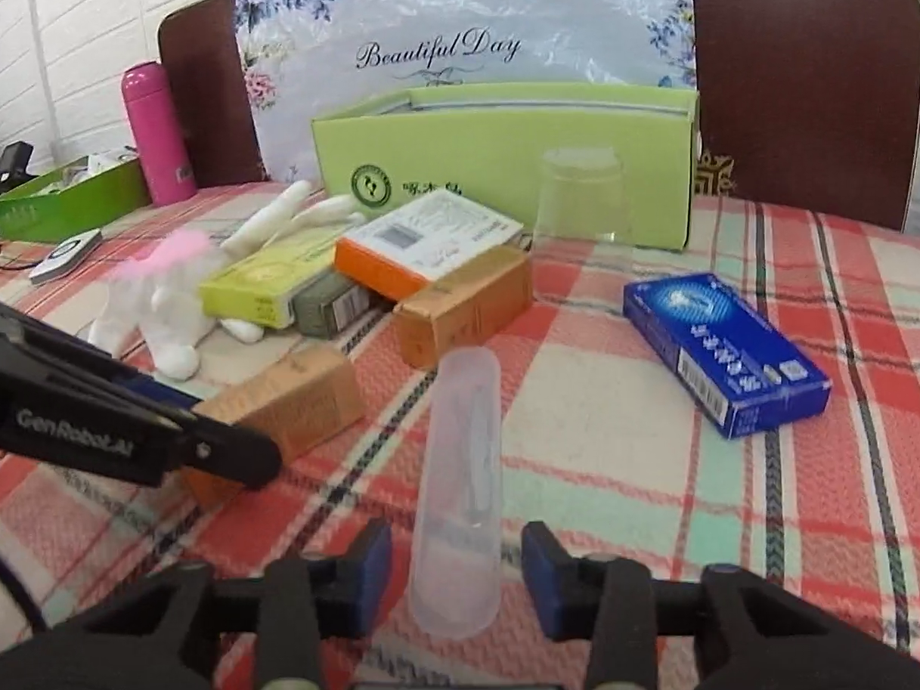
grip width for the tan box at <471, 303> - 37 mm
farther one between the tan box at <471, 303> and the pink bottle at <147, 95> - the pink bottle
